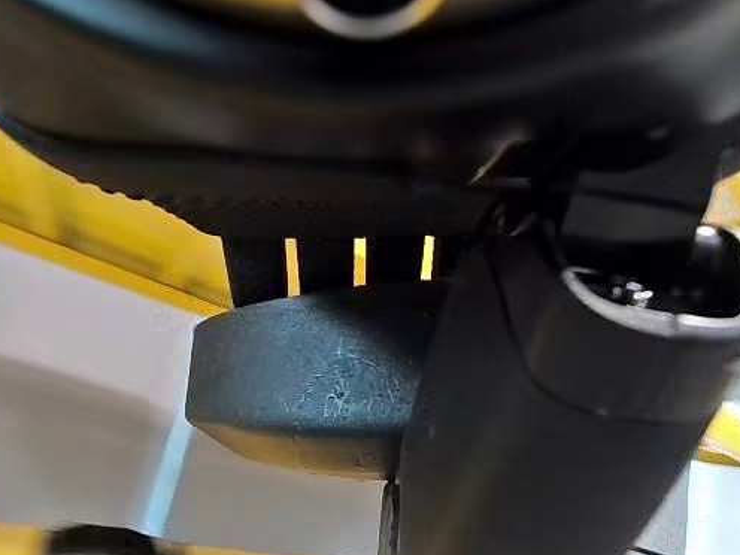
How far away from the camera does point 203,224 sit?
0.087 metres

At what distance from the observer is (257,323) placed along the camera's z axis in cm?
9.9

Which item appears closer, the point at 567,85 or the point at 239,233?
the point at 567,85

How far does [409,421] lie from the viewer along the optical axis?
0.264 feet

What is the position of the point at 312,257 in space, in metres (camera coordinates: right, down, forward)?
(-0.013, -0.004, 0.105)

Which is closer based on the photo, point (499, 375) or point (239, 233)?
point (499, 375)

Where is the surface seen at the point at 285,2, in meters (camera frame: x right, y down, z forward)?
(-0.009, -0.027, 0.049)

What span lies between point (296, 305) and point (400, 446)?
0.120ft

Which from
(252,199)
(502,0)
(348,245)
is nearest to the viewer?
(502,0)

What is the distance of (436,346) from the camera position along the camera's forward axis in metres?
0.074

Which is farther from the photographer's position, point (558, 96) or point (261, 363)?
point (261, 363)

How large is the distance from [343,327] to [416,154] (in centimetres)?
4.2

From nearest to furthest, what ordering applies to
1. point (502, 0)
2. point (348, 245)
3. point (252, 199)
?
point (502, 0) → point (252, 199) → point (348, 245)

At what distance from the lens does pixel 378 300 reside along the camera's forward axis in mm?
92

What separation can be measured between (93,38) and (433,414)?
0.067 metres

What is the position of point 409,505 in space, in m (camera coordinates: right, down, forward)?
(0.007, 0.041, 0.079)

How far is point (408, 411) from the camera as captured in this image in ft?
0.272

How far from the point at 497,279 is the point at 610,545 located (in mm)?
44

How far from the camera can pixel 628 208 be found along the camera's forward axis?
59 millimetres

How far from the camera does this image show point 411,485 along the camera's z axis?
3.08 inches

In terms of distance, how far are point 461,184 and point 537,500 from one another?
0.154 feet

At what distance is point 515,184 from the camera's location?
0.065m

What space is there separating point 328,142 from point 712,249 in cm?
5.4
